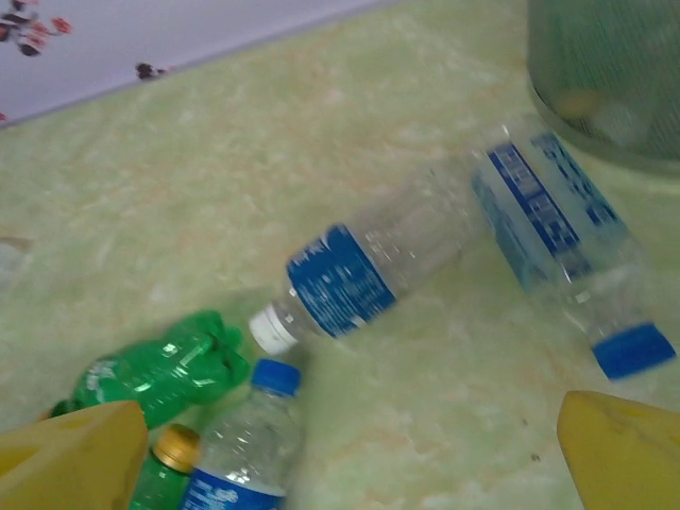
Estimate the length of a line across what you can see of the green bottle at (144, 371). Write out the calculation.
Real size: about 5.8 cm
Edges: (132, 344), (168, 421)
Apparent size = sqrt((168 - 132)^2 + (421 - 344)^2) = 85 px
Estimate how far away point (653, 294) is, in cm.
23.9
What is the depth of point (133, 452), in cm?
9.0
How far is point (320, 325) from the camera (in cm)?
25.2
